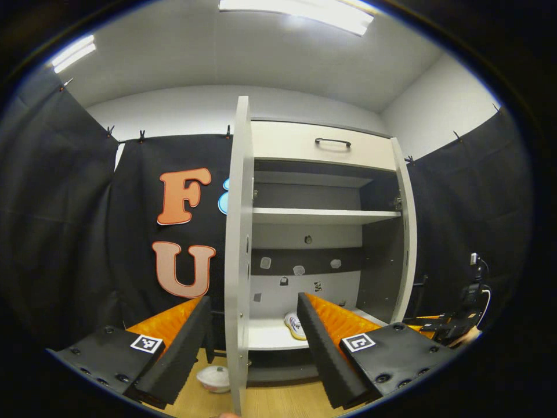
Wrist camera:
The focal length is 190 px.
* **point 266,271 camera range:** 68.3 centimetres.
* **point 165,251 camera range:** 70.8 centimetres.
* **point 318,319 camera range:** 10.4 centimetres.
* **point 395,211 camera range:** 54.5 centimetres.
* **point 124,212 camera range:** 70.2 centimetres.
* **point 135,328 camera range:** 6.5 centimetres.
